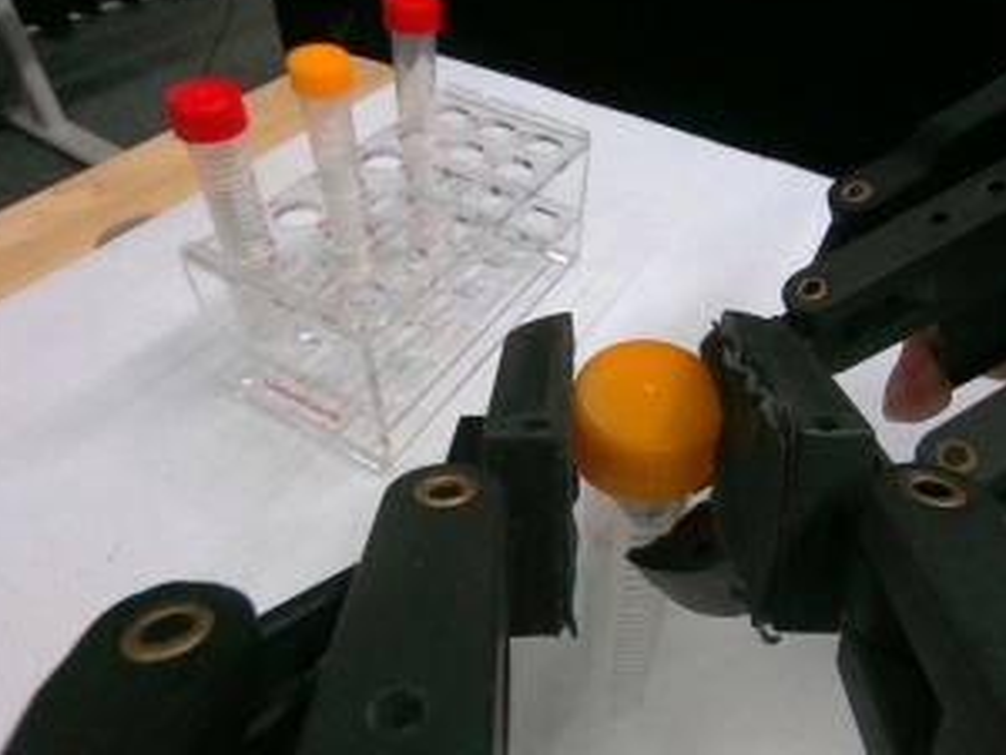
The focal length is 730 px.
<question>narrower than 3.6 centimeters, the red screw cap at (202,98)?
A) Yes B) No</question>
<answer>A</answer>
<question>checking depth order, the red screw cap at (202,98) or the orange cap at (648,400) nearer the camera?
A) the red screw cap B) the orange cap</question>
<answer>B</answer>
